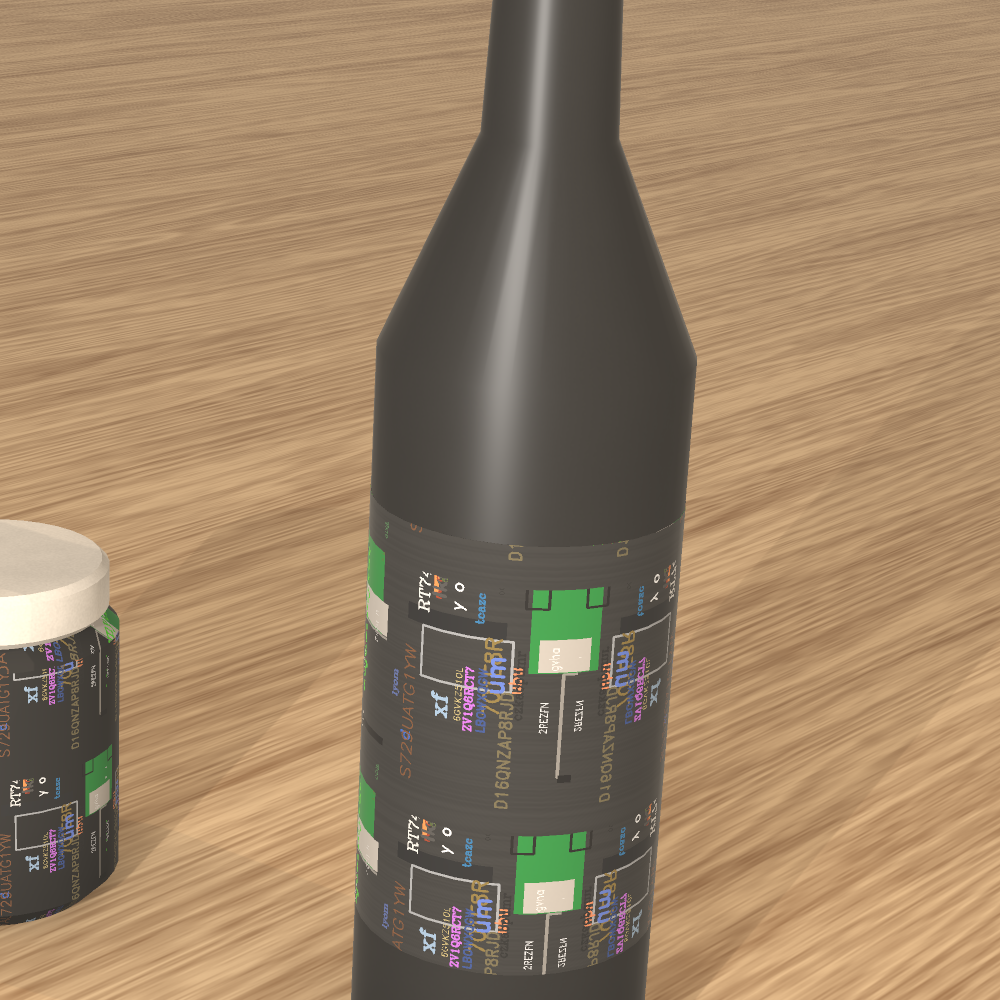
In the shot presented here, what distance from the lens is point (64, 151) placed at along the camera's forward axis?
1714 millimetres

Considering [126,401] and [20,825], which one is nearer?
[20,825]

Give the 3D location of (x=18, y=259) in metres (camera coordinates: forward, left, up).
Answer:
(1.415, 0.274, 0.137)

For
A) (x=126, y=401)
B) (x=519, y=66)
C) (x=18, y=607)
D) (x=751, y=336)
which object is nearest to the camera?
(x=519, y=66)

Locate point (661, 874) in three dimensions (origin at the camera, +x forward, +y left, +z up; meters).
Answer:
(0.740, -0.048, -0.111)

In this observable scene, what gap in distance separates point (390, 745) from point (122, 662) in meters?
0.294

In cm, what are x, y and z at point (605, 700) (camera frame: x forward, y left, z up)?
(58.2, -2.5, -4.7)

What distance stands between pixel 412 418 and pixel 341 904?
0.653 ft

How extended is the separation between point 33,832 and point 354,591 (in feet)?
0.934

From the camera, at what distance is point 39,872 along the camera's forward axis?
2.238 ft

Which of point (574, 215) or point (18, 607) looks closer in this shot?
point (574, 215)

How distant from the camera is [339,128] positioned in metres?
1.850

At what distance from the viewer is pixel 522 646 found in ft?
1.874

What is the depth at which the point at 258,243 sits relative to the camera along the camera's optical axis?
148.4 centimetres

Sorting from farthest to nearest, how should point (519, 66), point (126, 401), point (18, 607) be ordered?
1. point (126, 401)
2. point (18, 607)
3. point (519, 66)

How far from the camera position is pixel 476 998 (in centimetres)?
60.2

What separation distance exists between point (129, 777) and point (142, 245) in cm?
72.6

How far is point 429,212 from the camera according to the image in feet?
5.219

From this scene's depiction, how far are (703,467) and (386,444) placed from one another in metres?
0.551

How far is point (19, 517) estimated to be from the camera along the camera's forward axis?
39.60 inches

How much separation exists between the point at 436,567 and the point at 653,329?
0.074 metres

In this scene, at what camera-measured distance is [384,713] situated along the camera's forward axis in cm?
59.6
